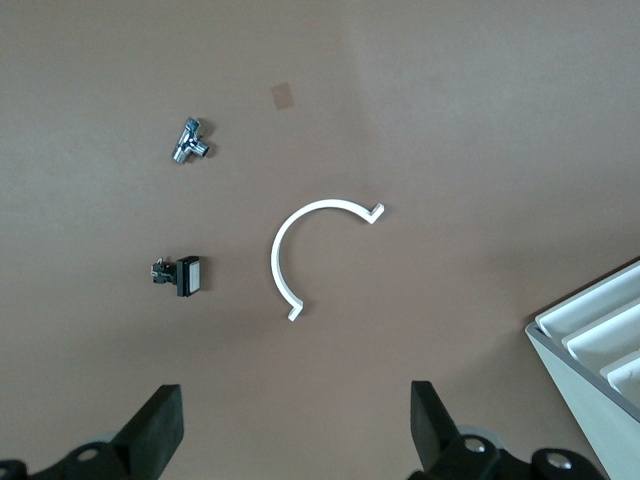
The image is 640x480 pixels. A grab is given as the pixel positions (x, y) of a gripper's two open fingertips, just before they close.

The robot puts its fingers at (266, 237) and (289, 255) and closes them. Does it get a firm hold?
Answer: Yes

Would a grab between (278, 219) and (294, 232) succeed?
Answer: Yes

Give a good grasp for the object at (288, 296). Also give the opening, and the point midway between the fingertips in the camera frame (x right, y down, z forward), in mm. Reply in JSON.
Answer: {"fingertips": [[279, 217], [296, 230]], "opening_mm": 29, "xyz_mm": [-48, -27, 522]}

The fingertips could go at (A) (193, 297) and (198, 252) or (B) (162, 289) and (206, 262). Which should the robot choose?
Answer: A

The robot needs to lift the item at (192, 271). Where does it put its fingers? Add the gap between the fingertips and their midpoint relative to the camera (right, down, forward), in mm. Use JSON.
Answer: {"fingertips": [[175, 249], [177, 297]], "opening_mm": 68, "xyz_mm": [-202, 41, 533]}

